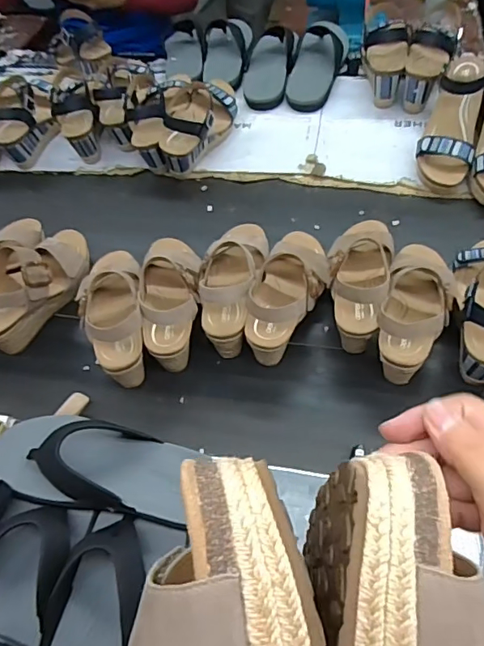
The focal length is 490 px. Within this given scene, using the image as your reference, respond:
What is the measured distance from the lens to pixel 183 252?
2.521 ft

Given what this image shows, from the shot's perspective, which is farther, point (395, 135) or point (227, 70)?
point (227, 70)

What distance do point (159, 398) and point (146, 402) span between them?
18 mm

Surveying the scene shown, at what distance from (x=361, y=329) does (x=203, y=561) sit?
0.496 metres

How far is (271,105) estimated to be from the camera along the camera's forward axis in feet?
3.310

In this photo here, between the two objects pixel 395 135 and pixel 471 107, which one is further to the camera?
pixel 395 135

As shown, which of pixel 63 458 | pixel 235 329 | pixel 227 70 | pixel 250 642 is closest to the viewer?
pixel 250 642

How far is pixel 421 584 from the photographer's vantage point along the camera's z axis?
16.5 cm

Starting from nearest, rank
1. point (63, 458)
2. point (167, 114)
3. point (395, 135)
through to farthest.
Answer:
point (63, 458)
point (167, 114)
point (395, 135)

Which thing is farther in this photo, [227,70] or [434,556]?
[227,70]

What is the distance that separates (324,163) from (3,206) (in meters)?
0.607

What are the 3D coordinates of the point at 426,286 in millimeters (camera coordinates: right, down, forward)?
(262, -52, 700)

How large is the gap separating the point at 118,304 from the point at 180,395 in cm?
16.7

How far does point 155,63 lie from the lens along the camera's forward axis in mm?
1116

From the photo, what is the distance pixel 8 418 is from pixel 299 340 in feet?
1.388

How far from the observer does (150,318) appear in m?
0.627

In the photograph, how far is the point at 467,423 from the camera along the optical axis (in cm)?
24.0

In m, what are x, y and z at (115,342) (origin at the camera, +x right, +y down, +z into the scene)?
(-0.163, 0.025, 0.636)

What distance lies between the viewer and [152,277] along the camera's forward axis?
0.752 meters

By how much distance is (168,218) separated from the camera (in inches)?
34.36

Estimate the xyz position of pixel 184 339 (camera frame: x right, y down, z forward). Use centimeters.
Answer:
(-7.7, 2.2, 65.4)

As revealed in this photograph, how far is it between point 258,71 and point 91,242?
531mm

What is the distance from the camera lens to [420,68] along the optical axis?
882 millimetres
